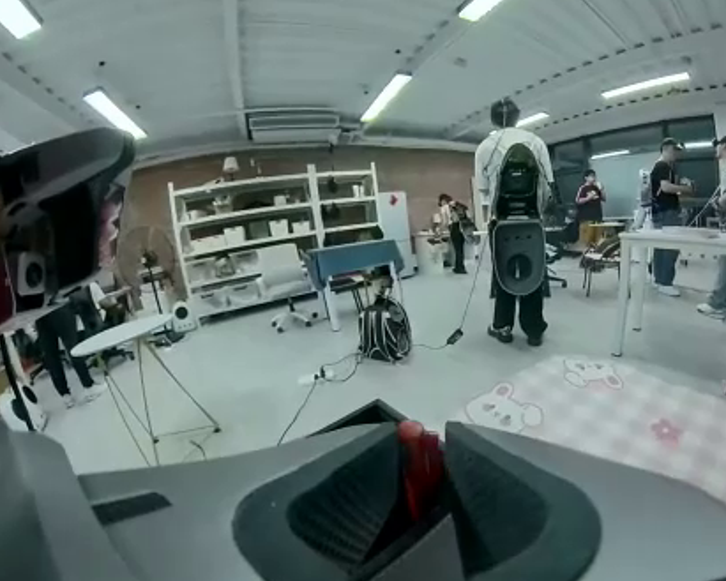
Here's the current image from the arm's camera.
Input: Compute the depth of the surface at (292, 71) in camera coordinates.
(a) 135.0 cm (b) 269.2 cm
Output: b
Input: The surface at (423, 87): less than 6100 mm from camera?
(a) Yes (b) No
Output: a
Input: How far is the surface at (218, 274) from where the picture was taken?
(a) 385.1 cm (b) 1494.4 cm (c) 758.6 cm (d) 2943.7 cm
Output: a
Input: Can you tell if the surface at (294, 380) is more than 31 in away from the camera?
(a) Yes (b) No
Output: a
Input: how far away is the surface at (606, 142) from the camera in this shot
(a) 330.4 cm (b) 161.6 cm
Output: a
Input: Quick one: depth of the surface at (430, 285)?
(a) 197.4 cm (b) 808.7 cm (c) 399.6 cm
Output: c
